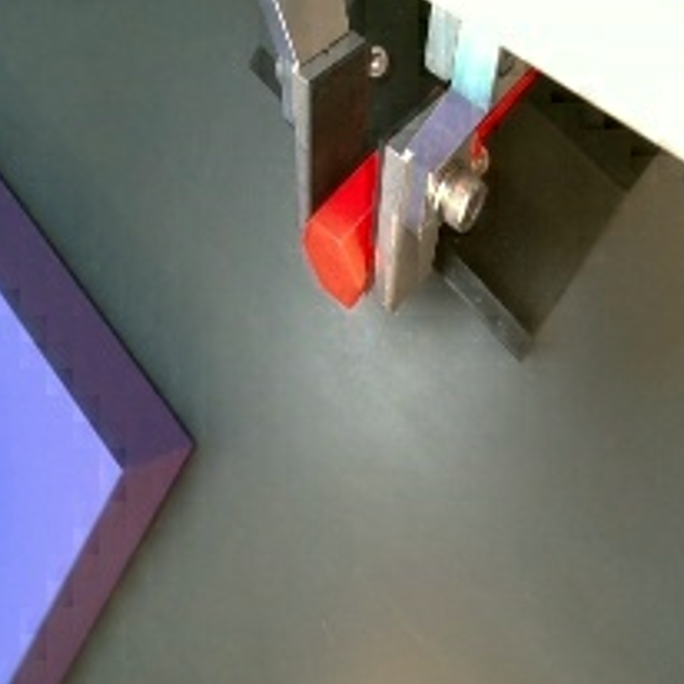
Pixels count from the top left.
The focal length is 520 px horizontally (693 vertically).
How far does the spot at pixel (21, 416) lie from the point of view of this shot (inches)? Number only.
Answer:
8.3
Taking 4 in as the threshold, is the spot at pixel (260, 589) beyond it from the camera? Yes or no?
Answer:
Yes
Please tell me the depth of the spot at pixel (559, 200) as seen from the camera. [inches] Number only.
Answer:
7.6
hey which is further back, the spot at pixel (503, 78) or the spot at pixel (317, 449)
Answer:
spot at pixel (317, 449)
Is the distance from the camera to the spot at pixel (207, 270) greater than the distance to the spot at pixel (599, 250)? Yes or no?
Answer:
Yes
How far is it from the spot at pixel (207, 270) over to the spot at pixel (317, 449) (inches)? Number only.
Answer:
3.2
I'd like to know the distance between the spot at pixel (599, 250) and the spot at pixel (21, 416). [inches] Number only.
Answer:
9.3
